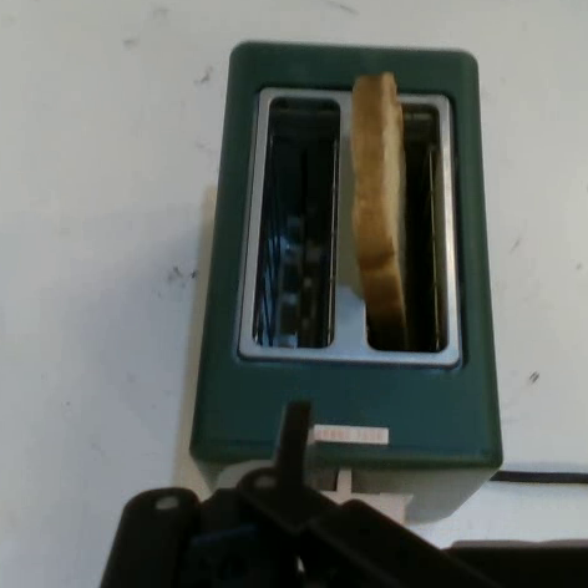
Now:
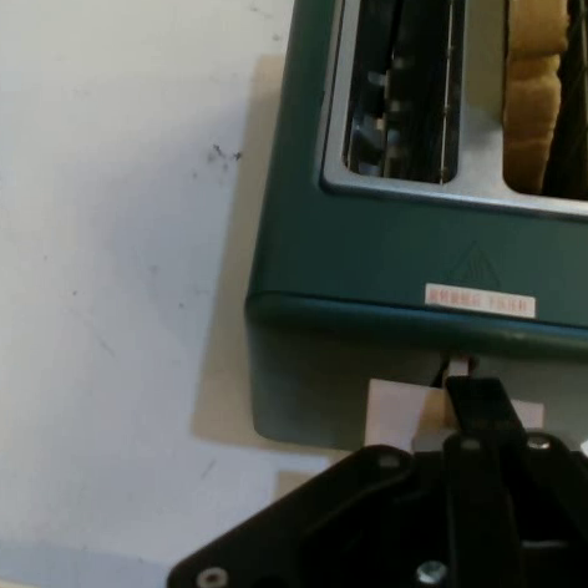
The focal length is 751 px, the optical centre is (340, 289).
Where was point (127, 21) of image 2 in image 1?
[95, 165]
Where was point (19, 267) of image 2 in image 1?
[21, 386]
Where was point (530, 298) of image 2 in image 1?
[385, 429]
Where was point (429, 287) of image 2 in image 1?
[315, 427]
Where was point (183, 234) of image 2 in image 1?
[153, 346]
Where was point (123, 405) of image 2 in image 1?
[113, 494]
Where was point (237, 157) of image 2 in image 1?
[192, 276]
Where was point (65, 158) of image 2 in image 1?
[52, 290]
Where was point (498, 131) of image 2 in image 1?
[362, 304]
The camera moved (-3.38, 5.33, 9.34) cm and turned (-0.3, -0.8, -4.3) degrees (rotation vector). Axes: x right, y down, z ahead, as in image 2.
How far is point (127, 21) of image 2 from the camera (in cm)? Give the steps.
Same point in image 1: (95, 165)
Lens distortion: small
With the camera's turn undone = (95, 165) rotated by (0.3, 0.8, 4.3) degrees = (116, 144)
Disparity in y = 144 - 21 = 123 px
Pixels from centre = 144 - 289 = -145 px
Depth = (focal length * move down - pixels from centre * move ahead) / disparity = (751 * 5.33 - (-145) * 9.34) / 123 = (4002.83 - (-1354.3)) / 123 = 5357.13 / 123 = 43.6 cm
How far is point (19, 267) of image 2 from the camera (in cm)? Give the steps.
Same point in image 1: (21, 386)
Lens distortion: small
With the camera's turn undone = (21, 386) rotated by (0.3, 0.8, 4.3) degrees = (27, 358)
Disparity in y = 358 - 267 = 91 px
Pixels from centre = 358 - 289 = 69 px
Depth = (focal length * move down - pixels from centre * move ahead) / disparity = (751 * 5.33 - 69 * 9.34) / 91 = (4002.83 - 644.46) / 91 = 3358.37 / 91 = 36.9 cm
